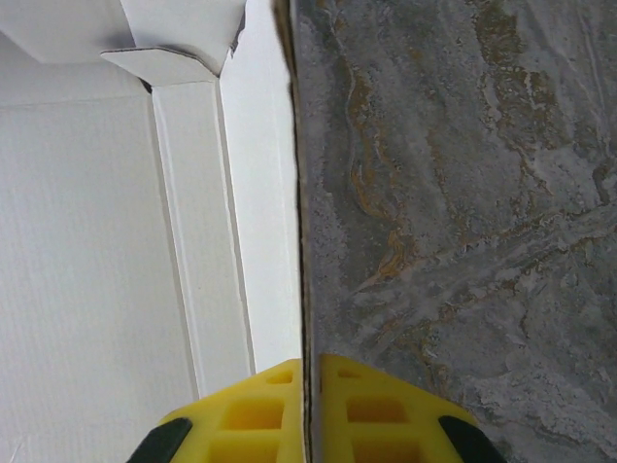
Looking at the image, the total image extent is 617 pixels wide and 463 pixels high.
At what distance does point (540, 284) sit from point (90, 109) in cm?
29.1

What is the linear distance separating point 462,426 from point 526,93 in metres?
0.235

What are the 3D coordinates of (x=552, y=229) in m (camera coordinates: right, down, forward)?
(0.158, -0.002, 0.244)

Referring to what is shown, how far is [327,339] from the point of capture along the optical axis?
238mm

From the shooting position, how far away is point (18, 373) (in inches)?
8.64

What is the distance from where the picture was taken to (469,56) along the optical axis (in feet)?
0.744

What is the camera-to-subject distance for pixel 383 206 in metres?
0.232

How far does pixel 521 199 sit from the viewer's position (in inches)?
9.43

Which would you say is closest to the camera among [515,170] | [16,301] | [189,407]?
[189,407]

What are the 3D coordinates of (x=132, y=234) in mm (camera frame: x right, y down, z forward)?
(-99, 2, 213)

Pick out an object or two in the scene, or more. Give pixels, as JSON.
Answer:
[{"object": "thin upright wall", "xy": [270, 193]}]

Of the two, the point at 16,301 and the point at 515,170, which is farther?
the point at 515,170

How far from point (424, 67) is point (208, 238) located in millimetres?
162

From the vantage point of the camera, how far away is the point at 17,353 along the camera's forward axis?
0.218 metres

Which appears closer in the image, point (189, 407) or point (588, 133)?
point (189, 407)

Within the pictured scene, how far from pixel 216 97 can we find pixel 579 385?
301mm

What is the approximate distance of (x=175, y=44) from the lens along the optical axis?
17.4 centimetres

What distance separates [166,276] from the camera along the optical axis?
21.8 cm
